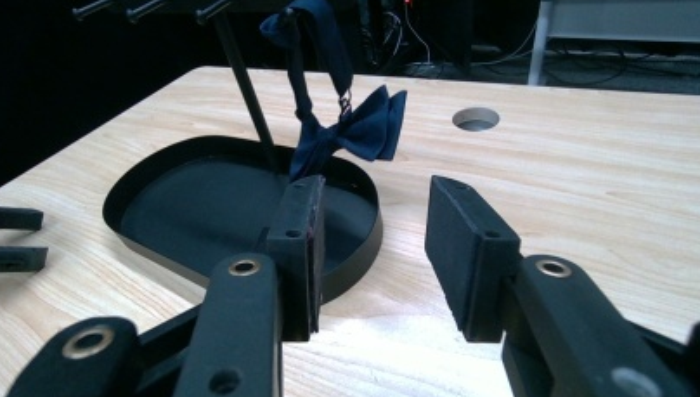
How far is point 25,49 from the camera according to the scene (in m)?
0.69

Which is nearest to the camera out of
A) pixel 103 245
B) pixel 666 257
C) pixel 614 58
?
pixel 666 257

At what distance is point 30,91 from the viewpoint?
71.5 centimetres

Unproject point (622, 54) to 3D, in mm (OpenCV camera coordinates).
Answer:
(1206, -637, 1657)

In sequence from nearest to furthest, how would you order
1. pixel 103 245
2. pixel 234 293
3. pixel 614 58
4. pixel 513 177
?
pixel 234 293, pixel 513 177, pixel 103 245, pixel 614 58

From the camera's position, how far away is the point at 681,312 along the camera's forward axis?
22.6 centimetres

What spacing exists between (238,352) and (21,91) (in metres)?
0.92

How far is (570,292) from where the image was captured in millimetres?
63

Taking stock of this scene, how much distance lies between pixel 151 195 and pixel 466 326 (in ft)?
1.37

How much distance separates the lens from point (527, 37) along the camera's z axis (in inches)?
67.47

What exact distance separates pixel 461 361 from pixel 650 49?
6.490 ft

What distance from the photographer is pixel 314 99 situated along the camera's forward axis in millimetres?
521

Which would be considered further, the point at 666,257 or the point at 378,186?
the point at 378,186

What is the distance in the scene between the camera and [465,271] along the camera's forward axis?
0.08 m

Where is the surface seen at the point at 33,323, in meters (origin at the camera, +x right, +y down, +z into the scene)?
(-0.265, 0.104, 0.311)

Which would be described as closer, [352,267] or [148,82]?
[352,267]

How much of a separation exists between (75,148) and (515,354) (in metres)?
0.66

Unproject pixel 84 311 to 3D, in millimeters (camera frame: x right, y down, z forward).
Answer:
(-222, 94, 311)

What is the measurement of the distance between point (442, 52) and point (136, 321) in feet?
5.81

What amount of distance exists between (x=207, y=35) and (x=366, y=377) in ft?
3.89

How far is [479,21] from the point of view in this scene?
1.87 m

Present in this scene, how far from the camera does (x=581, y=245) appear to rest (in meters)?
0.27

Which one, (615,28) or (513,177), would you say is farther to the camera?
(615,28)
